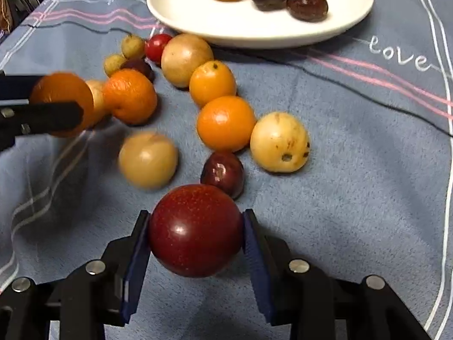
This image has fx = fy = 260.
Prompt: To carry the orange at (63,87) over to the red plum, should the arm head toward the right side of the frame?
Response: Yes

Prompt: Suppose a laser rangefinder on the camera measures both. Which reflection returns later, the red plum or the orange at (63,87)?
Response: The orange

Prompt: After a quarter turn clockwise of the image, which of the orange at (63,87) or the red plum lies closer to the right edge?
Response: The orange

Prompt: For someone standing opposite the camera and facing it, is the red plum to their left or right of the orange at (63,87)?
Response: Left

